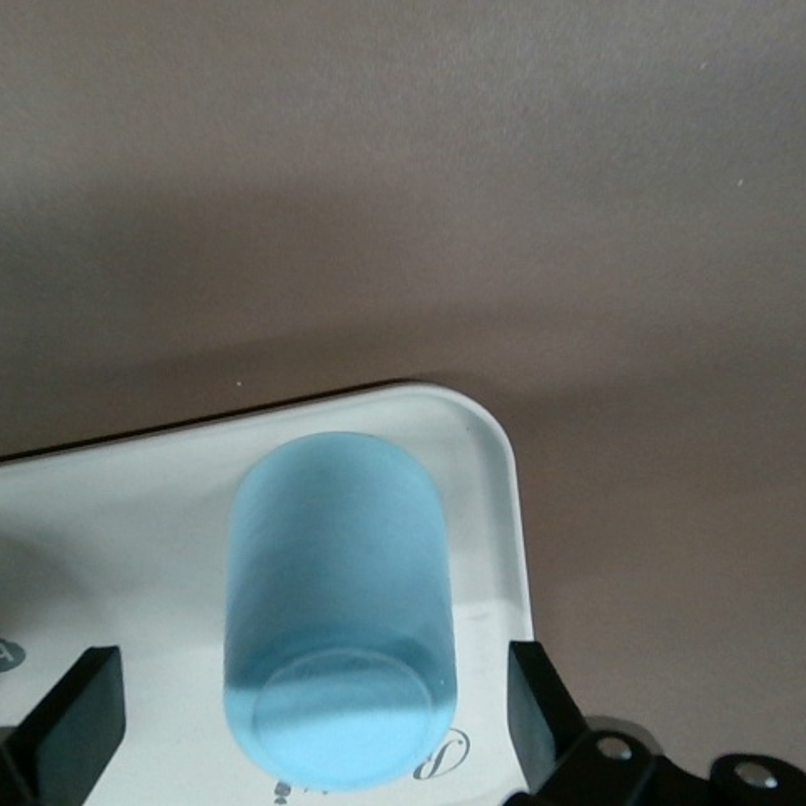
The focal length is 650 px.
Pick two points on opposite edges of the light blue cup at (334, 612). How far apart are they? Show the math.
Physical size: about 5.6 cm
Endpoints: (227, 612), (450, 612)
Apparent size = 450 - 227 = 223 px
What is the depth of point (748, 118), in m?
0.195
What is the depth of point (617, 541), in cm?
24.6
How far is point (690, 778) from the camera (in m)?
0.104
